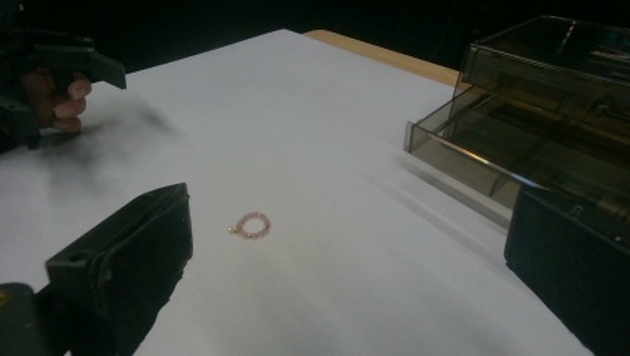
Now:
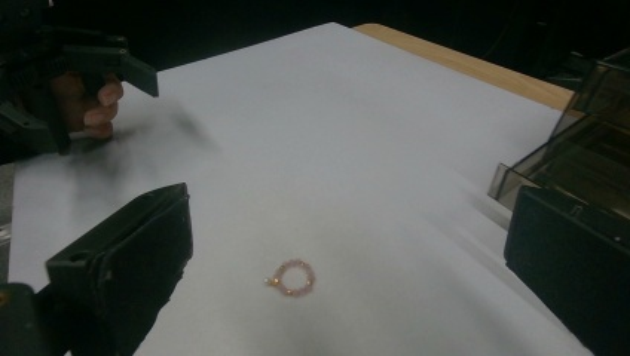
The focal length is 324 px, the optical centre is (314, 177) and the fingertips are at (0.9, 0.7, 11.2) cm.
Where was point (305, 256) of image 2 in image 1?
[262, 209]
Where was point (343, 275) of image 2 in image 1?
[294, 220]
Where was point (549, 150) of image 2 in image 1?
[450, 115]
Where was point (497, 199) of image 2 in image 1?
[410, 152]
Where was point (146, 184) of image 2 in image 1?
[119, 169]
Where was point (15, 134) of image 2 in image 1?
[2, 118]
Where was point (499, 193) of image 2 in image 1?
[411, 147]
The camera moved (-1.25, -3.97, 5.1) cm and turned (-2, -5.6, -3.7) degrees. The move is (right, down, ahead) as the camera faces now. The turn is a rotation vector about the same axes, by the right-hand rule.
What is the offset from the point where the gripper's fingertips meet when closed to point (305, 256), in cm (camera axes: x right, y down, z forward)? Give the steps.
In image 1: (262, 209)
Lens distortion: small
Corrected for the turn = (262, 209) rotated by (2, 5.6, 3.7) degrees = (293, 195)
Shift in y = 195 − 256 = -61 px
Pixels from centre = 195 − 177 = 18 px
Depth = (focal length × move down − pixels from centre × move ahead) ÷ shift = (324 × (-3.97) − 18 × 5.1) ÷ (-61) = (-1286.28 − 91.8) ÷ (-61) = -1378.08 ÷ (-61) = 22.6 cm
Right of the camera = (x − centre x) × depth ÷ focal length = (305 − 314) × 22.6 ÷ 324 = -0.6 cm
Down from the camera = (y − centre y) × depth ÷ focal length = (256 − 177) × 22.6 ÷ 324 = 5.5 cm
From the fingertips = (right, down, depth) − fingertips = (-0.6, 5.5, 22.6) − (0.9, 0.7, 11.2) = (-1.5, 4.8, 11.4) cm
Between the fingers? no
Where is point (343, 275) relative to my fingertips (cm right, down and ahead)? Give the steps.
In image 1: (294, 220)
Lens distortion: small
Corrected for the turn = (294, 220) rotated by (2, 5.6, 3.7) degrees = (323, 208)
Shift in y = 208 − 275 = -67 px
Pixels from centre = 208 − 177 = 31 px
Depth = (focal length × move down − pixels from centre × move ahead) ÷ shift = (324 × (-3.97) − 31 × 5.1) ÷ (-67) = (-1286.28 − 158.1) ÷ (-67) = -1444.38 ÷ (-67) = 21.6 cm
Right of the camera = (x − centre x) × depth ÷ focal length = (343 − 314) × 21.6 ÷ 324 = 1.9 cm
Down from the camera = (y − centre y) × depth ÷ focal length = (275 − 177) × 21.6 ÷ 324 = 6.5 cm
From the fingertips = (right, down, depth) − fingertips = (1.9, 6.5, 21.6) − (0.9, 0.7, 11.2) = (1.0, 5.8, 10.4) cm
Between the fingers? no
